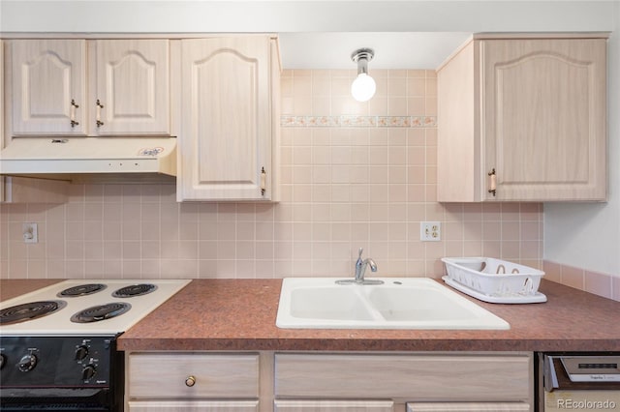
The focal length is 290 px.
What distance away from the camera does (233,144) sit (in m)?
1.30

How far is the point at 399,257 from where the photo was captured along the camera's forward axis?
1.63 meters

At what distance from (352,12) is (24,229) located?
6.58 feet

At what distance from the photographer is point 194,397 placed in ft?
3.10

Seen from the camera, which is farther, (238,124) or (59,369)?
(238,124)

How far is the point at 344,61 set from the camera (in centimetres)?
151

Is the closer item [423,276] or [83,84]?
[83,84]

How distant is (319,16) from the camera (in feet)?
4.21

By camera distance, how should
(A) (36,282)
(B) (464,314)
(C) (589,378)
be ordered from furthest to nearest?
(A) (36,282), (B) (464,314), (C) (589,378)

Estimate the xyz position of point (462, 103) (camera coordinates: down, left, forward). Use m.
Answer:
(-0.48, -0.71, 1.37)

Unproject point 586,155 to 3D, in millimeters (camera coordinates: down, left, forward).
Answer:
(-218, -1184, 1258)

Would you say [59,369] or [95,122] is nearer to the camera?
[59,369]

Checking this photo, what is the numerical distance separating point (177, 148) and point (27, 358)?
881 millimetres

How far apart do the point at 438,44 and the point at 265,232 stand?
1.26m

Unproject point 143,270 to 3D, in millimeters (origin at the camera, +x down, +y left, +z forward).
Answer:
(352, 908, 1606)

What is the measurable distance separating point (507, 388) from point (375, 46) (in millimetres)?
1438

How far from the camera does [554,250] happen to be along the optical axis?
5.09 ft

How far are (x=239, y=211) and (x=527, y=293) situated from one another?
1405 mm

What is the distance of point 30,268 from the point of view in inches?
63.0

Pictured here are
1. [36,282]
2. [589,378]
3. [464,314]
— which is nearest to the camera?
[589,378]

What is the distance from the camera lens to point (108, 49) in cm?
130

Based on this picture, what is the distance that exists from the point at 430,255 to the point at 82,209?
1.92 meters

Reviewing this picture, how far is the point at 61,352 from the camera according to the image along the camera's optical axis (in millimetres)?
931
